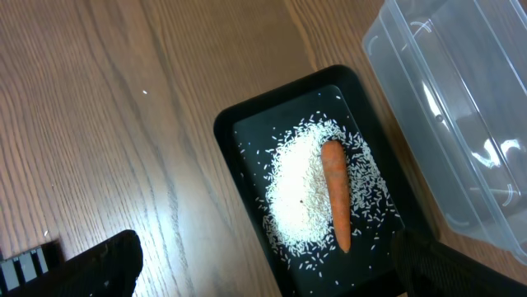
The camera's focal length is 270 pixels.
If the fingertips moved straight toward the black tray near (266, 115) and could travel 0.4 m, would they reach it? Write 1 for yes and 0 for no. 1
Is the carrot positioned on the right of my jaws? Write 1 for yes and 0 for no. 1
